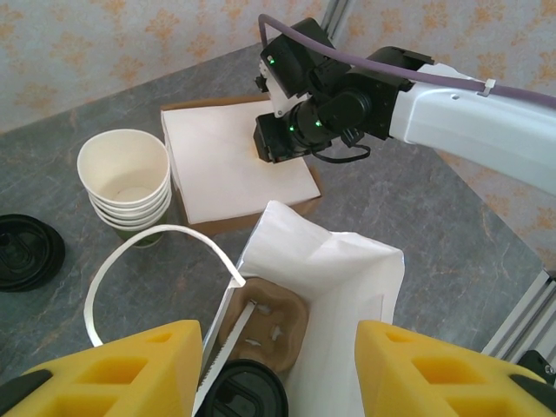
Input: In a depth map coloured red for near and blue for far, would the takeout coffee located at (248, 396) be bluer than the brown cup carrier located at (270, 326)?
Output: No
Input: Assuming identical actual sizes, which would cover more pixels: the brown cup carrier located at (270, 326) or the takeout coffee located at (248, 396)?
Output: The takeout coffee
